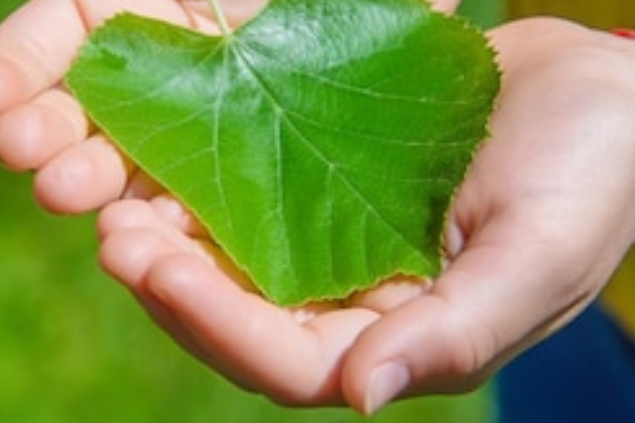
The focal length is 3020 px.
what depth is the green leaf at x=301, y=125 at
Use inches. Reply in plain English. The camera is separated from the green leaf at x=301, y=125 by 26.0 inches.
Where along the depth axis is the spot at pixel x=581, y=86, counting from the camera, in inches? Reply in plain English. Along the camera's viewing axis, the spot at pixel x=581, y=86 is 23.6 inches out.
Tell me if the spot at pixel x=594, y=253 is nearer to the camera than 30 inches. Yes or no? yes
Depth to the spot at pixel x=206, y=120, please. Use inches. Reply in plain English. The range from the camera to the spot at pixel x=206, y=120 is 25.7 inches.
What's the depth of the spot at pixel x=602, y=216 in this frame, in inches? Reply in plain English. The spot at pixel x=602, y=216 sits 22.9 inches from the camera.
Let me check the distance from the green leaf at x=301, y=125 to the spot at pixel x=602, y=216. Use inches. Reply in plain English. The estimated distance from the spot at pixel x=602, y=216 to the green leaf at x=301, y=125 is 3.8 inches.
